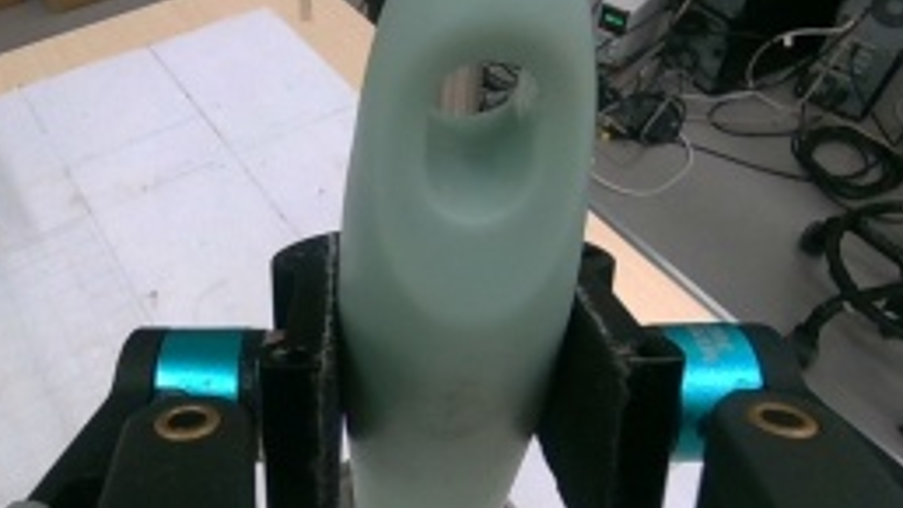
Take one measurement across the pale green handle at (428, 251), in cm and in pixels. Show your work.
Real size ≈ 2.5 cm
Edges: (340, 242), (574, 268)
Size in the image = √((574 - 340)² + (268 - 242)²) = 235 px
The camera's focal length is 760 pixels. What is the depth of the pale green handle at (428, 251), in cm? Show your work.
Depth = focal length × real size / size in the image = 760 × 2.5 / 235 = 8.1 cm
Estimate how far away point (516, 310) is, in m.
0.08
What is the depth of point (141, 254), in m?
0.57
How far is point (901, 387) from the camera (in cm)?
123.3
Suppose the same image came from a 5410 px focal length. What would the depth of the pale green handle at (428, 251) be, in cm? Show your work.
Depth = focal length × real size / size in the image = 5410 × 2.5 / 235 = 57.6 cm
